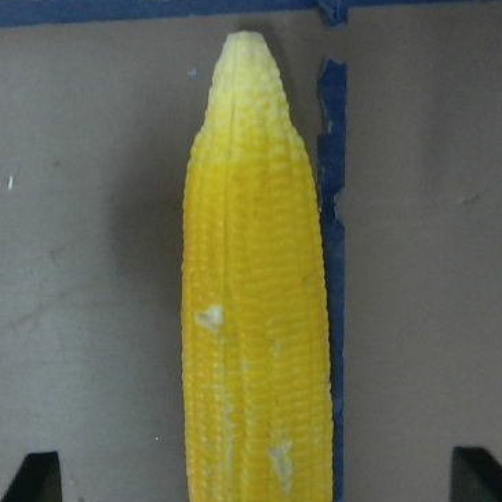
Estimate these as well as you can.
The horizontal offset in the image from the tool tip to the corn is 0.3 centimeters right.
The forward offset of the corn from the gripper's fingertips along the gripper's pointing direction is 3.2 centimeters.
